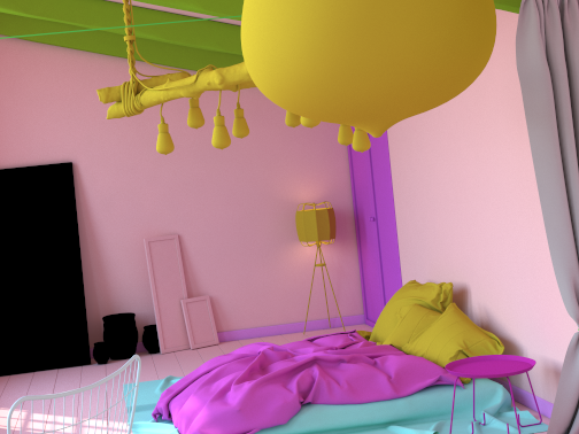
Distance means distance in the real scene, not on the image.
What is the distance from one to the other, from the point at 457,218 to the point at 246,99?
3919mm

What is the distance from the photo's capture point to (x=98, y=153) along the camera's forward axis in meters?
11.3

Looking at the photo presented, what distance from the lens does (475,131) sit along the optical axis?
25.9 feet

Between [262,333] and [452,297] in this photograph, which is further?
[262,333]

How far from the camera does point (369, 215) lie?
11325mm

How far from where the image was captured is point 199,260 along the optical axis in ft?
38.0

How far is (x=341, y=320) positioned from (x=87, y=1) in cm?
446

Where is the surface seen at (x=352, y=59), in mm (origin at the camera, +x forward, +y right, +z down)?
(362, 22, -56)

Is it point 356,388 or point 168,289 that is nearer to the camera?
point 356,388

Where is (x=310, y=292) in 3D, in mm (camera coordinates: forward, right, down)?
(11506, 238, 843)

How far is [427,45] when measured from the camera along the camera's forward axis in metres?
0.36

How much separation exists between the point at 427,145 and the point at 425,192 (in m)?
0.46

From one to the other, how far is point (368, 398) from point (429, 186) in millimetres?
2521

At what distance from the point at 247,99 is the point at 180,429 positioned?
5.09 m

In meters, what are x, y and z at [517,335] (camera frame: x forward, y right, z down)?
(7.53, 1.67, 0.87)

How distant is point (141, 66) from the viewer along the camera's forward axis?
11409 mm

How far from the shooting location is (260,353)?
8.34 meters

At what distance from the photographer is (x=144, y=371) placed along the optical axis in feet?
33.8

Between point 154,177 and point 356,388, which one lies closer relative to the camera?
point 356,388

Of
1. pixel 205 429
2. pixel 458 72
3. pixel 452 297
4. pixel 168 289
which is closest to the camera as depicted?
pixel 458 72

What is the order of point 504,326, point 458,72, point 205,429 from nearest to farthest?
1. point 458,72
2. point 205,429
3. point 504,326

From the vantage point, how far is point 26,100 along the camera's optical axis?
36.7 feet

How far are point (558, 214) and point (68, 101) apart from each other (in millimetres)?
6736
